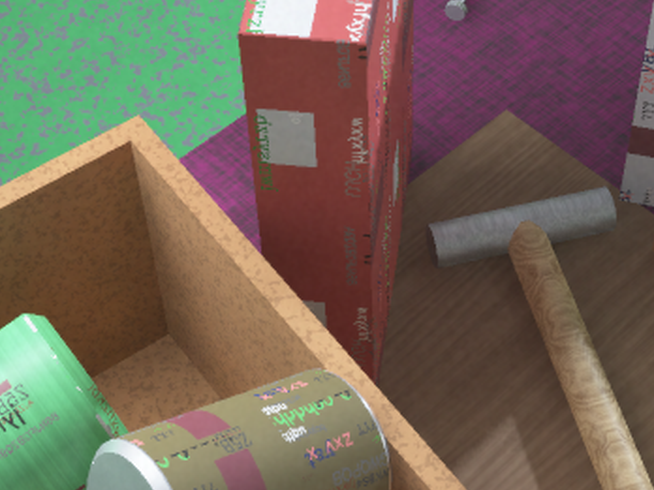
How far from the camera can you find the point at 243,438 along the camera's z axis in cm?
63.9

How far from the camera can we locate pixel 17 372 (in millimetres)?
662

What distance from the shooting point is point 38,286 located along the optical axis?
815 millimetres

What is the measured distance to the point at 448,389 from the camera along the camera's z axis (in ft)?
2.92

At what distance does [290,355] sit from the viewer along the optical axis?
73.3cm

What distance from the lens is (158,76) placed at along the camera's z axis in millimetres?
1879

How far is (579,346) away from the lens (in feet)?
2.86

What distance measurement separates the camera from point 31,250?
79.3 cm
